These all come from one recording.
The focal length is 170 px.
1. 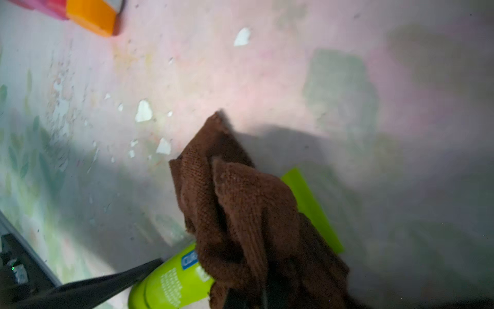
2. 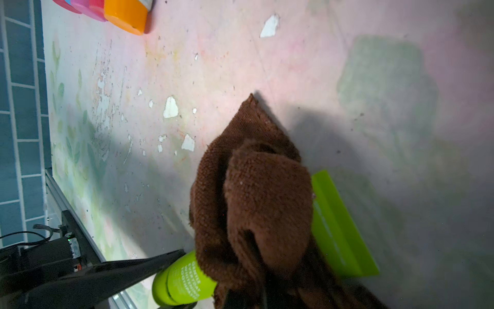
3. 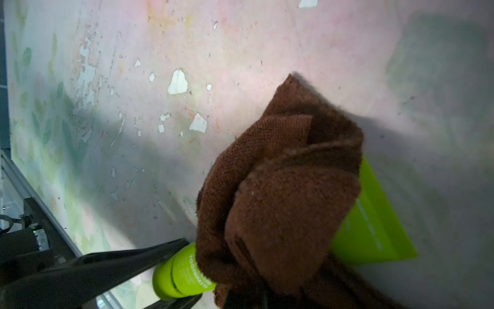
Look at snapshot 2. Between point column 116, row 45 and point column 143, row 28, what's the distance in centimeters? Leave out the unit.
6.6

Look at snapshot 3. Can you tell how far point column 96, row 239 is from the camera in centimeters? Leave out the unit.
22.2

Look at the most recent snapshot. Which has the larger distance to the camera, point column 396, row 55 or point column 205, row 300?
point column 205, row 300

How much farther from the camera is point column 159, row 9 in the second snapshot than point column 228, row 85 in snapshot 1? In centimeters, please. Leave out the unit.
3.1

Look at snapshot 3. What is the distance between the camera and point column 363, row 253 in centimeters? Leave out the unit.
8.4

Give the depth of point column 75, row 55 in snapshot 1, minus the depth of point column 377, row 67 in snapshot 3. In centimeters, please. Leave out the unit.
11.2

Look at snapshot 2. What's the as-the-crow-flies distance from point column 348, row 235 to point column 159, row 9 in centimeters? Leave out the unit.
20.2

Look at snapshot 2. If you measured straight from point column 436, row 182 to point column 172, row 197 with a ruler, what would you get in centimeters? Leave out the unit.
17.0

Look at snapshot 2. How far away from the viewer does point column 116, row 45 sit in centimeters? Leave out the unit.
19.2

